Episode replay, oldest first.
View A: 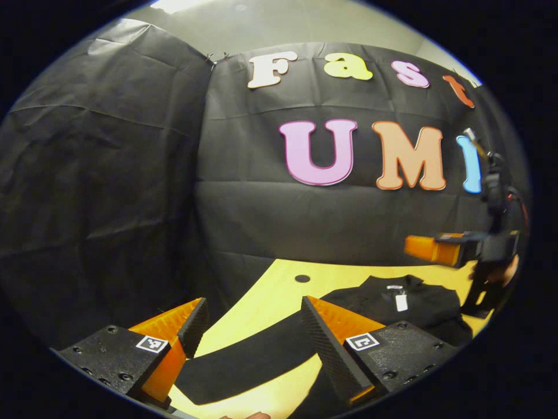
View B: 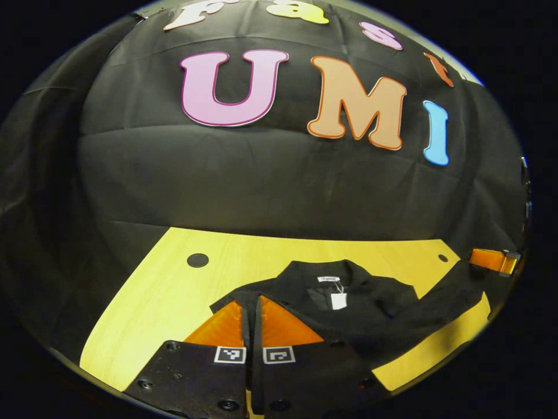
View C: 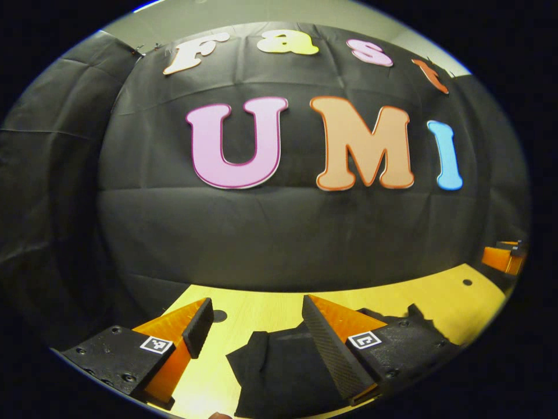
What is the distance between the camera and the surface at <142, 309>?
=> 50.7 centimetres
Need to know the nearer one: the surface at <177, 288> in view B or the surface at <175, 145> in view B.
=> the surface at <177, 288> in view B
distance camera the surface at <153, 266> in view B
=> 32.6 centimetres
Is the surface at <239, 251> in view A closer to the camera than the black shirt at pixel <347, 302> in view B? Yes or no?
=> no
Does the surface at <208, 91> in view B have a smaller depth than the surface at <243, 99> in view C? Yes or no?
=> yes
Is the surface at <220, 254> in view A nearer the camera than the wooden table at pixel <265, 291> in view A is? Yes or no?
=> no
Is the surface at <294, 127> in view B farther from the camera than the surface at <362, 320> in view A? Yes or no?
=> yes
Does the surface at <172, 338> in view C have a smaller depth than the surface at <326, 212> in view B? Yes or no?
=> yes
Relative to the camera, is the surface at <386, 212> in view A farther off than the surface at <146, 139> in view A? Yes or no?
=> yes
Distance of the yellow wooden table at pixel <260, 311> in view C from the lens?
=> 38.4 centimetres
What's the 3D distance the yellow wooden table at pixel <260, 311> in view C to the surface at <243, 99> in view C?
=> 64.0 centimetres
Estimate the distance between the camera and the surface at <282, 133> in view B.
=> 41.2 centimetres
